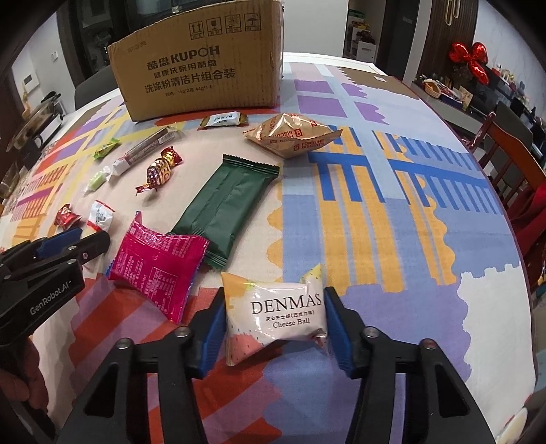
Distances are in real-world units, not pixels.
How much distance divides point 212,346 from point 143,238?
0.08 metres

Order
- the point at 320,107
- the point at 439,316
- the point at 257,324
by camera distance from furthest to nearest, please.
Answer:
the point at 320,107 > the point at 439,316 > the point at 257,324

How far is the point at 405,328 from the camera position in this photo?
11.2cm

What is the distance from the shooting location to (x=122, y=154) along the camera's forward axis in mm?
212

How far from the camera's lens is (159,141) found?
0.655ft

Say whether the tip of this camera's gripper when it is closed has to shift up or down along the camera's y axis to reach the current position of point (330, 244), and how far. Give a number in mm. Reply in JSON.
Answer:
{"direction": "up", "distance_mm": 30}

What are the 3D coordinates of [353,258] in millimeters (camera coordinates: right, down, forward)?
(54, 16, 139)

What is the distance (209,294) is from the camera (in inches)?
4.99

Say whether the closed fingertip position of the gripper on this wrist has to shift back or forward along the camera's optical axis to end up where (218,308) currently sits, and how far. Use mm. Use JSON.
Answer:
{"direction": "back", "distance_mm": 36}

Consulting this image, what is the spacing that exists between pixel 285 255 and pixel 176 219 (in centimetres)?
9.1

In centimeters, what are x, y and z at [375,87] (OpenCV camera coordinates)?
(20.5, -30.4, 31.8)

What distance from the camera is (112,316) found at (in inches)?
4.50

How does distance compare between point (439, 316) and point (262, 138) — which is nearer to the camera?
point (439, 316)

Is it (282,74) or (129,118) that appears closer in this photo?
(129,118)

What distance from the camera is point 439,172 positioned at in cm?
18.9

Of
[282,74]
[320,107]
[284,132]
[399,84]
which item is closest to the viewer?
[284,132]

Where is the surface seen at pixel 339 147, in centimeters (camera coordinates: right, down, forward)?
(6.6, -9.1, 20.0)

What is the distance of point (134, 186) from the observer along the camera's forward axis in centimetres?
17.8

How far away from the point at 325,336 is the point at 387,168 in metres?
0.17

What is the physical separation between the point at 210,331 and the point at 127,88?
1.102ft

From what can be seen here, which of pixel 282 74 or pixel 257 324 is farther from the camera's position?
pixel 282 74

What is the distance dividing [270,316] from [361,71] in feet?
1.94

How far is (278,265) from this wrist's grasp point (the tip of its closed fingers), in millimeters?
18

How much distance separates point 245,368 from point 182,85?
1.017ft

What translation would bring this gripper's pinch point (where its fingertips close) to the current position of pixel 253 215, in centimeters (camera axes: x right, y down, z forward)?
(-1.8, -5.1, 2.7)

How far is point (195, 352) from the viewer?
6.6 cm

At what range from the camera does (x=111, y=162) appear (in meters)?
0.21
